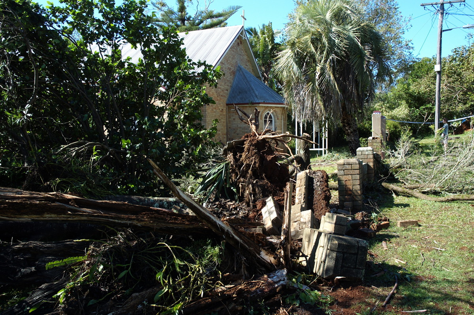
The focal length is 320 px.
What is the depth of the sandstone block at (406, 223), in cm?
547.7
